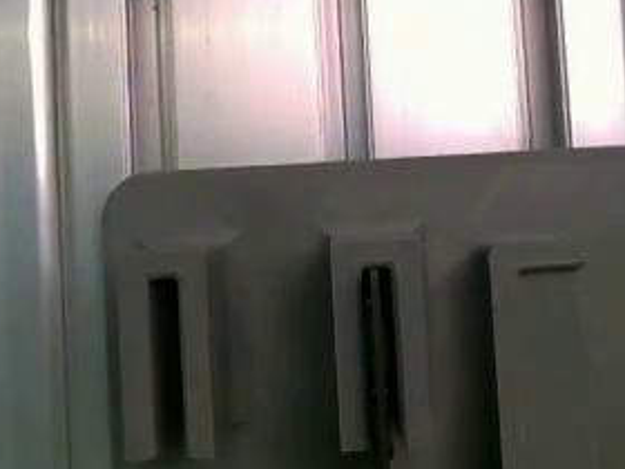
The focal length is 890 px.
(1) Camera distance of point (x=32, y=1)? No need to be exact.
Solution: ~18 cm.
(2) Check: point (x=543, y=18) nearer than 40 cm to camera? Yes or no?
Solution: Yes.
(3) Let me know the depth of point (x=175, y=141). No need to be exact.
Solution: ~18 cm.
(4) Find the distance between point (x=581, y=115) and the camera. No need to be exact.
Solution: ~18 cm.
